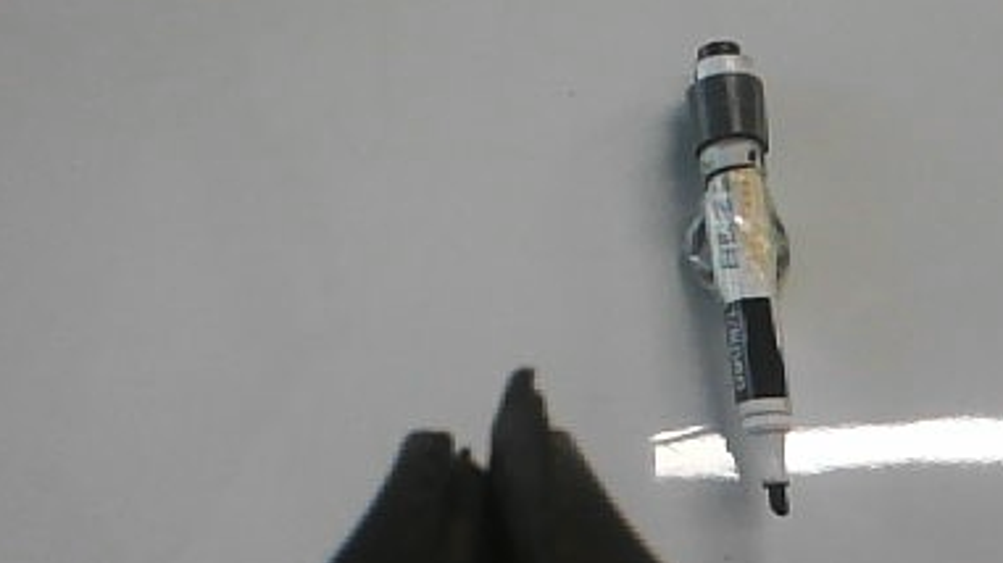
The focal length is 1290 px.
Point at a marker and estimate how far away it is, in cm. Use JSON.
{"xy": [730, 109], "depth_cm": 37.8}
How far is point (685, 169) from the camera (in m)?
0.40
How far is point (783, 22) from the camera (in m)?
0.41
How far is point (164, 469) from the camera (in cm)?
38.8
